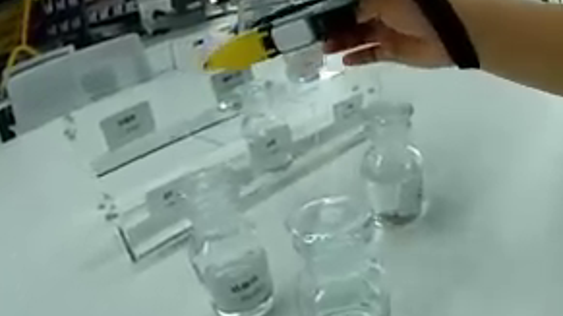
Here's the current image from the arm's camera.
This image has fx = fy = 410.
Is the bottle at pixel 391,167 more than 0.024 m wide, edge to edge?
Yes
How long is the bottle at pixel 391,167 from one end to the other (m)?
0.092 m
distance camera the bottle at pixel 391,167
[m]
0.294 m
